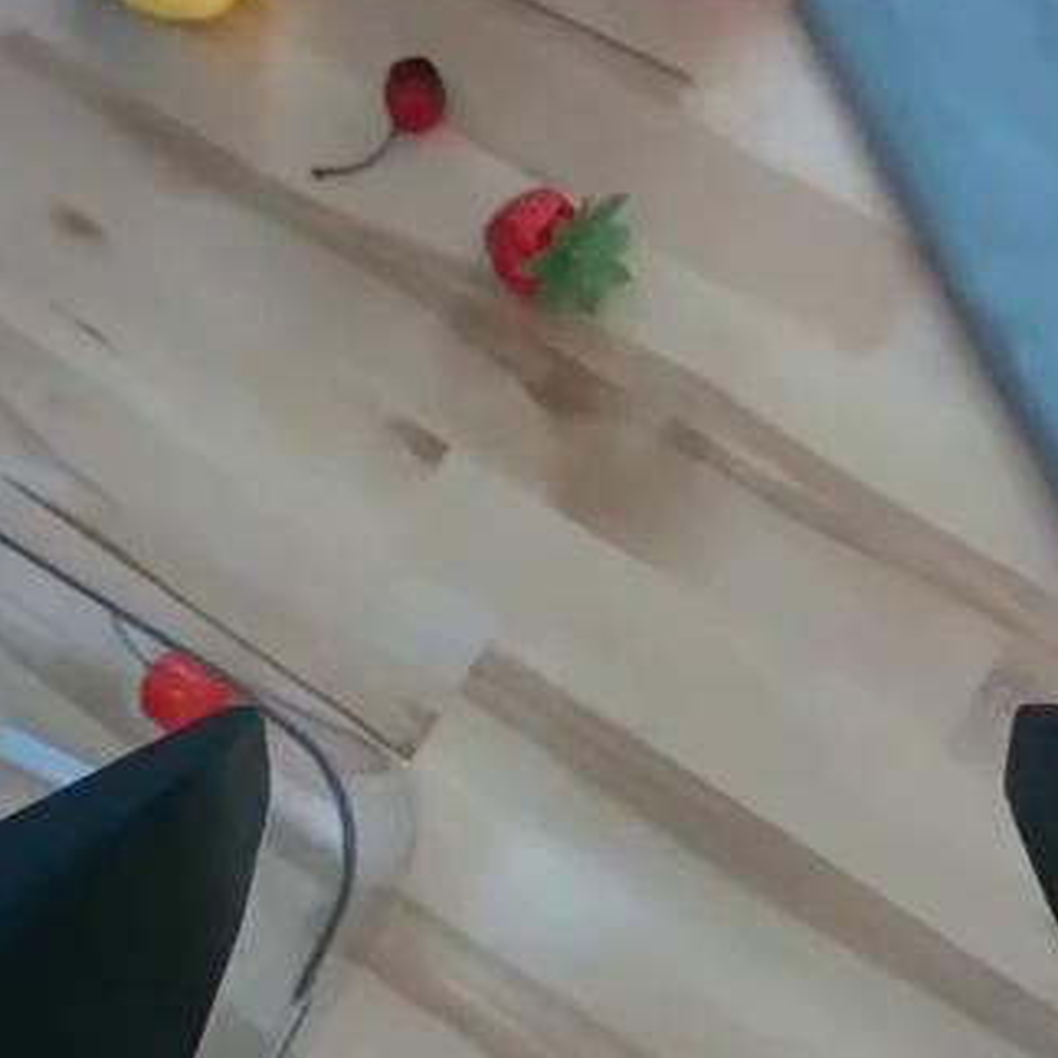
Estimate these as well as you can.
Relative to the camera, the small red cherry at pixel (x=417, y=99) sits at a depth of 13.5 inches.
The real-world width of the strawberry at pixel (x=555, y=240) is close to 1.6 inches.
